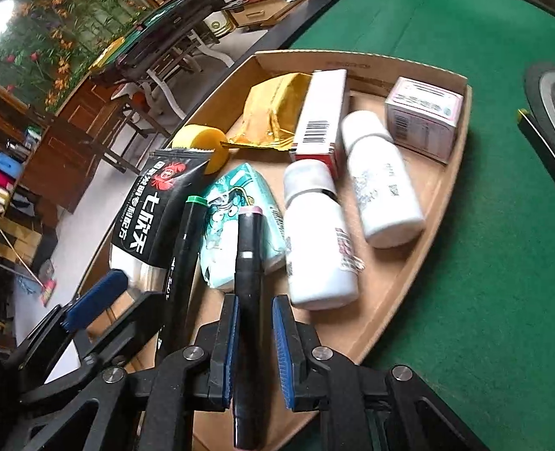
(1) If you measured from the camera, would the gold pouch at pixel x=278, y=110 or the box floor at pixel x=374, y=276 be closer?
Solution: the box floor
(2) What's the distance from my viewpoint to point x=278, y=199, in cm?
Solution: 17.6 centimeters
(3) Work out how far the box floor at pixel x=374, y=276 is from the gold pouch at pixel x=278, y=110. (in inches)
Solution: 5.0 inches
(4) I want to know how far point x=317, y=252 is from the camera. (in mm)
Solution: 118 millimeters
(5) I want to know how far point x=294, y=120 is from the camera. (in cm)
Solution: 18.2 centimeters
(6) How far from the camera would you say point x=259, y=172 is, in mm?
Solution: 194 millimeters
